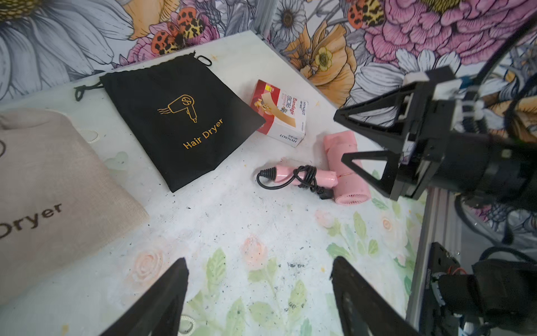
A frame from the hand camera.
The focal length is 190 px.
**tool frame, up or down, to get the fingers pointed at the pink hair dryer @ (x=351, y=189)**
Down.

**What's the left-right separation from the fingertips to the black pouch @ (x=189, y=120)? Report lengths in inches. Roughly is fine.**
6 in to the left.

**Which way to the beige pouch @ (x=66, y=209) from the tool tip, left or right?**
Left.

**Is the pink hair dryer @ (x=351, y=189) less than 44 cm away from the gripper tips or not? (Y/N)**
Y.

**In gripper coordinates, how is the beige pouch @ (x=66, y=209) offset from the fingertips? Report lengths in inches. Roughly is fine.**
8 in to the left, 2 in down, 4 in forward.

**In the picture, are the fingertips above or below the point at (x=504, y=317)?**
Above.

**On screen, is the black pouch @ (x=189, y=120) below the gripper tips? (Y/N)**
N.

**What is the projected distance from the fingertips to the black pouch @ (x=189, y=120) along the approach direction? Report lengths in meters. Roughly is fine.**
Around 0.31 m.

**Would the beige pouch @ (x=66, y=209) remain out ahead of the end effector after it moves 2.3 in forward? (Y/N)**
Y.

